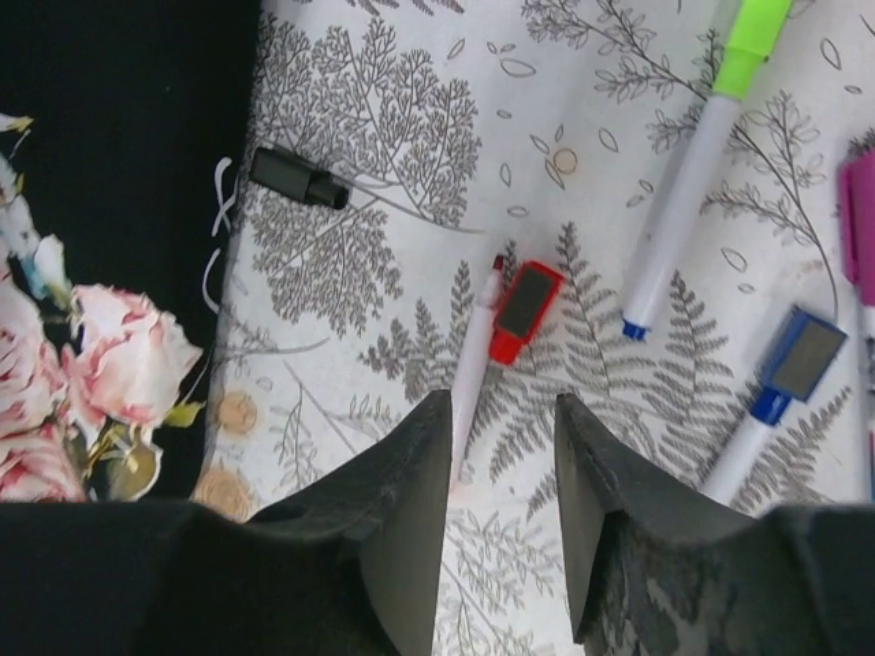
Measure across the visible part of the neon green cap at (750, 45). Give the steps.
Real size: about 1.1 cm
Endpoints: (729, 38), (771, 52)
Size in the image = sqrt((771 - 729)^2 + (52 - 38)^2) = 44 px
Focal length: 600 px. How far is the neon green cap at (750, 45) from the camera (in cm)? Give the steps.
Depth = focal length * real size / size in the image = 600 * 1.1 / 44 = 15.0 cm
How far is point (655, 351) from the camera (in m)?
0.19
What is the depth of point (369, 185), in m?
0.20
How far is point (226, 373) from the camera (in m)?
0.23
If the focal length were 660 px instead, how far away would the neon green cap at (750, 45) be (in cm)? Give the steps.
Depth = focal length * real size / size in the image = 660 * 1.1 / 44 = 16.5 cm
